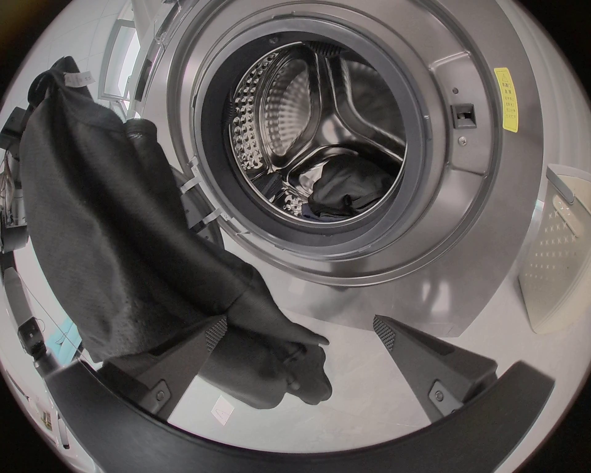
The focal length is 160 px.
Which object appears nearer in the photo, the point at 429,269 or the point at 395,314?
the point at 429,269

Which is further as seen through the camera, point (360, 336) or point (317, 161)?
point (317, 161)

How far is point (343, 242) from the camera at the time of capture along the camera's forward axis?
0.753ft

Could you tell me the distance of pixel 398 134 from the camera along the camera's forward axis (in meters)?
0.30

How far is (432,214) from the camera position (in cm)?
13.6

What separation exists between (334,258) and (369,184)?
140mm

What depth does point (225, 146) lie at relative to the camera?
262 millimetres

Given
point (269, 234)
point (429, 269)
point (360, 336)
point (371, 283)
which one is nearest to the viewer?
point (429, 269)

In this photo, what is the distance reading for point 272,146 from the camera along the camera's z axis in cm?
49.1

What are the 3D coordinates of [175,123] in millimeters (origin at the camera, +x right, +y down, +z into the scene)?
(-209, -198, 201)

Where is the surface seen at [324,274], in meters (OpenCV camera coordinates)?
(0.055, 0.071, 0.291)

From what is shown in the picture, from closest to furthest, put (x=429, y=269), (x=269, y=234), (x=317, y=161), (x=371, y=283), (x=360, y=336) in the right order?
(x=429, y=269) < (x=371, y=283) < (x=269, y=234) < (x=360, y=336) < (x=317, y=161)

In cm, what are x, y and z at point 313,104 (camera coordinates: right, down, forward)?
(4.6, -33.7, 33.7)

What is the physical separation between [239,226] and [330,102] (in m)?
0.37

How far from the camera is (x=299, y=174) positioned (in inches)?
20.46

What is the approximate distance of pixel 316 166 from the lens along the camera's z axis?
0.47 meters

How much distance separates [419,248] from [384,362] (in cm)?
33.3

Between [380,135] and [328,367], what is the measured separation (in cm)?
60.6

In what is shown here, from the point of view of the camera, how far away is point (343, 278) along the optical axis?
0.27 m

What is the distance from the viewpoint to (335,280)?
0.930 feet

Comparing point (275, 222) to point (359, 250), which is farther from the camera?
point (275, 222)

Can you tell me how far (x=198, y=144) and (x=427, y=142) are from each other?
0.982ft

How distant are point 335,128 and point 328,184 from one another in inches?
7.62
